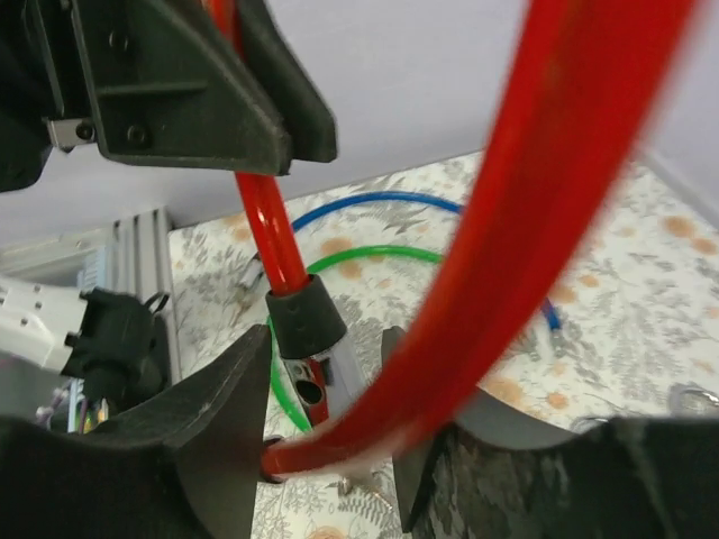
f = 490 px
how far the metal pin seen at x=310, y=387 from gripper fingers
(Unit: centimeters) 2.1
